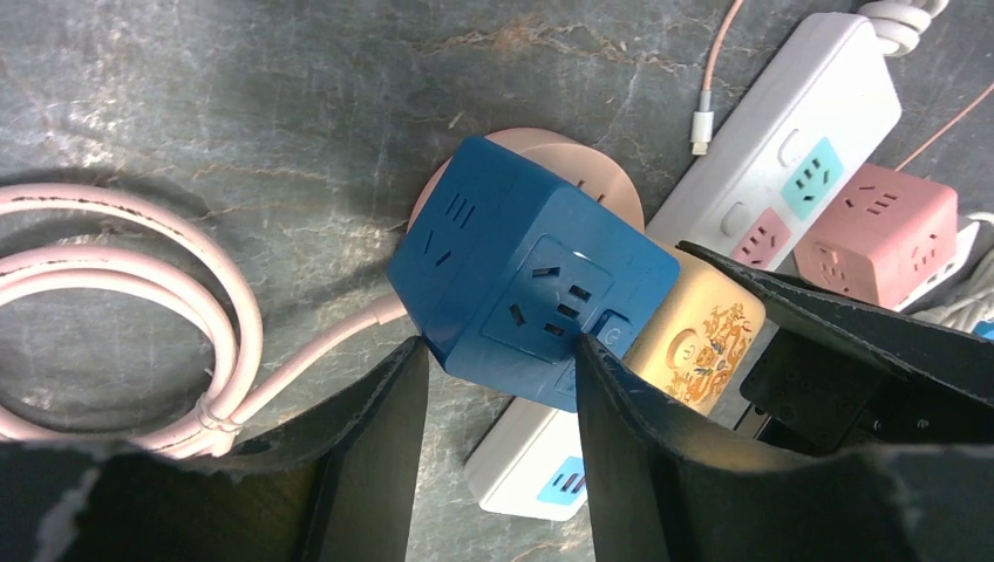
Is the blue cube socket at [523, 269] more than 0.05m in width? yes
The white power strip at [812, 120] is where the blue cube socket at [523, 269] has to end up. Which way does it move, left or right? right
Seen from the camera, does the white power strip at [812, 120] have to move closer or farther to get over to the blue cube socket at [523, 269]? closer
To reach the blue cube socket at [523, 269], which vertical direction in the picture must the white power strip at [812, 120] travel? down
